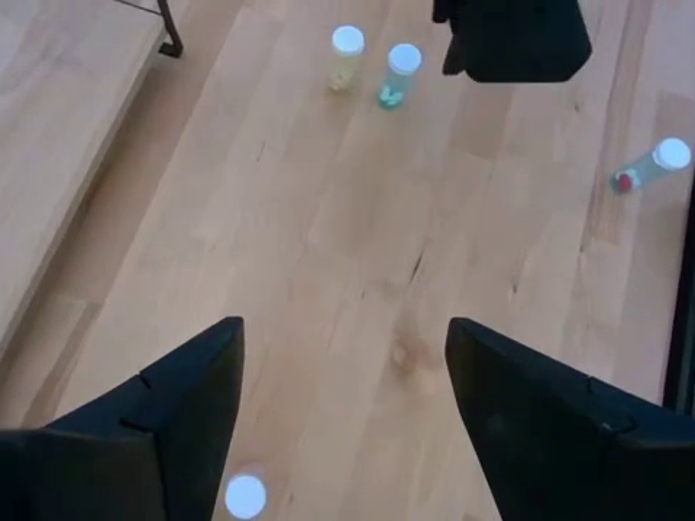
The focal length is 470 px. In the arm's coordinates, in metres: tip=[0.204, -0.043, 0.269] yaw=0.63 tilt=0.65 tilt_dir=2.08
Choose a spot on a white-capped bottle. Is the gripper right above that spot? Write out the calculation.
White-capped bottle: at (246, 497)
Going straight down, the gripper lands at: (281, 390)
Error right in the picture ≈ -0.025 m
Error up in the picture ≈ -0.070 m
Picture right, in the arm's axes = (cos(yaw), sin(yaw)) = (cos(0.63), sin(0.63)) = (0.808, 0.589)
Picture up, in the arm's axes = (-sin(yaw), cos(yaw)) = (-0.589, 0.808)
Move = error right × picture right + error up × picture up = -0.025 × (0.808, 0.589) + (-0.070) × (-0.589, 0.808) = (0.021, -0.071) m
New position = tip + move = (0.204, -0.043) + (0.021, -0.071) = (0.225, -0.114) m
Length of the move = √(0.021² + (-0.071)²) = 0.074 m
Lined up (within 0.02 m)? 0.074 ≥ 0.02, so no
